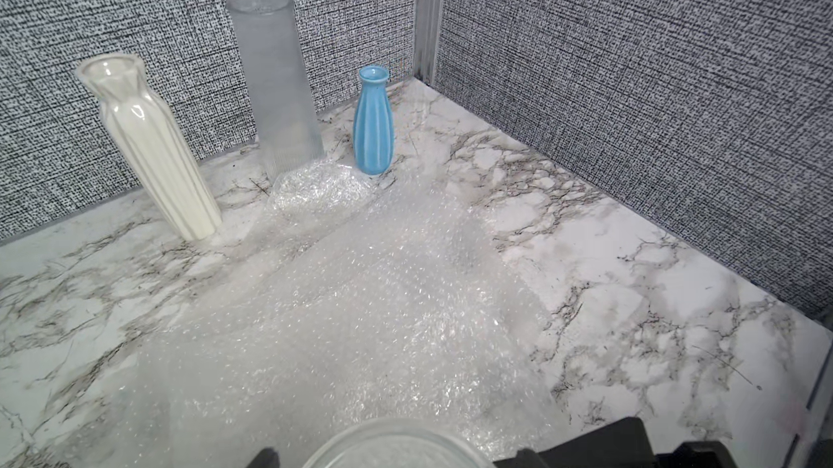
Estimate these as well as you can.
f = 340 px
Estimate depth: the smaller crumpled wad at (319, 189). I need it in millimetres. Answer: About 469 mm
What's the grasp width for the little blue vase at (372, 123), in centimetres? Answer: About 5.2 cm
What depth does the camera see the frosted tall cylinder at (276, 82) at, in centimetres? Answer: About 39.2 cm
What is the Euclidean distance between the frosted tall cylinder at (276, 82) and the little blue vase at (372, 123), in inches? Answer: About 4.9 in
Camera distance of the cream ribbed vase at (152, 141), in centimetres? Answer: About 32.6 cm
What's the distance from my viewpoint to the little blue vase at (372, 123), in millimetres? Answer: About 444 mm
